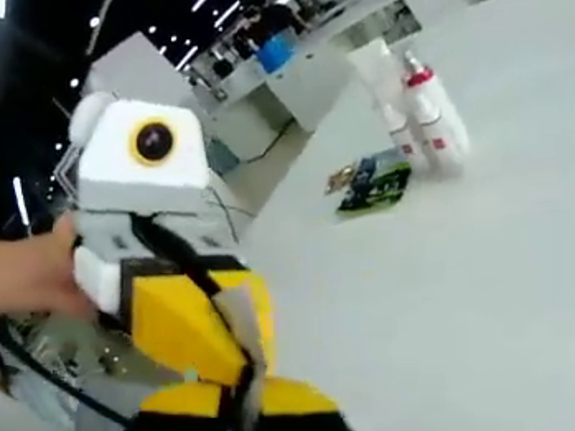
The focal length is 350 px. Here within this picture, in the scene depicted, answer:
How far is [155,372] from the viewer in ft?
6.597

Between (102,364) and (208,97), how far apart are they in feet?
10.762

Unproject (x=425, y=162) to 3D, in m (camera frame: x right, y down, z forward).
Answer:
(0.185, -0.070, 0.429)

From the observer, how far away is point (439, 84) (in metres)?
0.371

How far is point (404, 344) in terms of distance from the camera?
287 millimetres

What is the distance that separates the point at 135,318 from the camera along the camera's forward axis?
0.362 feet

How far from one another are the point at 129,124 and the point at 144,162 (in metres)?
0.022

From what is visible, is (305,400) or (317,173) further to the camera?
(317,173)

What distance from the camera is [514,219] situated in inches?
11.53

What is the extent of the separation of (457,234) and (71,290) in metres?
0.361

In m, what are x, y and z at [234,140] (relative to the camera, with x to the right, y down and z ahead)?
(-0.601, -0.881, 3.940)

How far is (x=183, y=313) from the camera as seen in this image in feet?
0.331

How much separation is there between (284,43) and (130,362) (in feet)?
10.369

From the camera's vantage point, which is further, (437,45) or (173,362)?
(437,45)

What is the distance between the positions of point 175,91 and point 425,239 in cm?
480.8

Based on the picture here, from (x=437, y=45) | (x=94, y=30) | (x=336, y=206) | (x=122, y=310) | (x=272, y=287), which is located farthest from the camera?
(x=94, y=30)

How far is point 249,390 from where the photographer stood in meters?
0.089

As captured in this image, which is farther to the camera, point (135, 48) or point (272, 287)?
point (135, 48)

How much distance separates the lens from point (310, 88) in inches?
115.43

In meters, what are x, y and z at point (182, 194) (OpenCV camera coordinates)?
(-0.057, -0.011, 0.182)

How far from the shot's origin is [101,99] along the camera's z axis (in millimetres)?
174

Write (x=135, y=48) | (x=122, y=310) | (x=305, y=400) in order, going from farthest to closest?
(x=135, y=48)
(x=122, y=310)
(x=305, y=400)

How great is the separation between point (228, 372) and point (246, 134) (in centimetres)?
385.7
